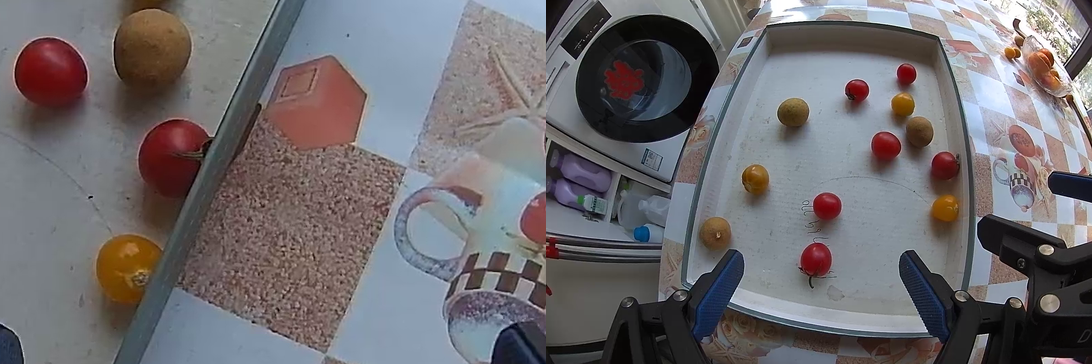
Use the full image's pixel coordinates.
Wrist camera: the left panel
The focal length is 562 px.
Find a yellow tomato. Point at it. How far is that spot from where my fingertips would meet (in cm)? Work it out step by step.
Where the fingertips would meet: pixel (259, 323), depth ≈ 12.9 cm
Yellow tomato: pixel (128, 268), depth ≈ 15.5 cm
Ahead = object depth − fingertip depth = 15.5 − 12.9 = 2.6 cm
Right of the fingertips ≈ -3.7 cm
Down from the fingertips ≈ -0.8 cm
Total distance = √(ahead² + right² + down²) = √(2.6² + (-3.7)² + (-0.8)²) = 4.6 cm
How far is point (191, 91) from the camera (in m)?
0.18
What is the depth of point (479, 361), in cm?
16.1
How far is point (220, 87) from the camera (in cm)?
18.0
